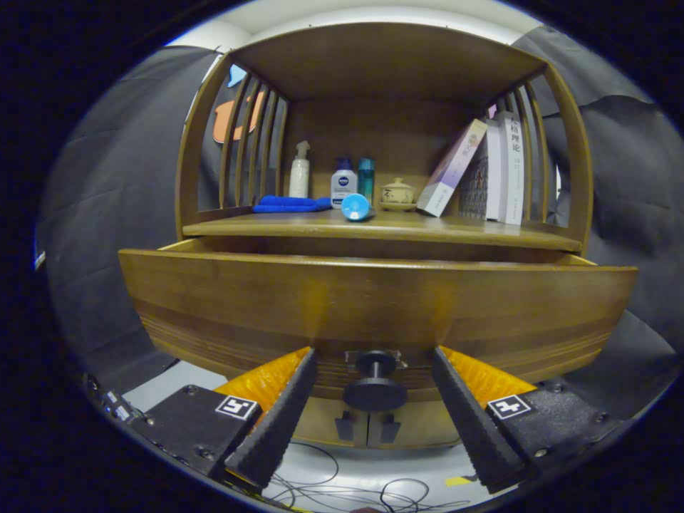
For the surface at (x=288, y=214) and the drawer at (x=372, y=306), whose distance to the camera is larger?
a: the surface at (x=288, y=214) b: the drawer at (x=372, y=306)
a
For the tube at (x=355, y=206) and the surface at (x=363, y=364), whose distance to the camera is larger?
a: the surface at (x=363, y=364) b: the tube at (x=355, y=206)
b
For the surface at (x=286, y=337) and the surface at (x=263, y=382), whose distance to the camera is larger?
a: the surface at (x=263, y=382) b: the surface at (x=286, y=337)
b
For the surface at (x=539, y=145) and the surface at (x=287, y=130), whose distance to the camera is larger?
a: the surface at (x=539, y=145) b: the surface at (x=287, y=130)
b
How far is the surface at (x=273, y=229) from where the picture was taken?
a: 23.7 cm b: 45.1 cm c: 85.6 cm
a
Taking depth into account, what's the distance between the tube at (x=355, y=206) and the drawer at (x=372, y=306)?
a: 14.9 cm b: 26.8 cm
a
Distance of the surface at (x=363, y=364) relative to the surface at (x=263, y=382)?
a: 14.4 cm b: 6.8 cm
b
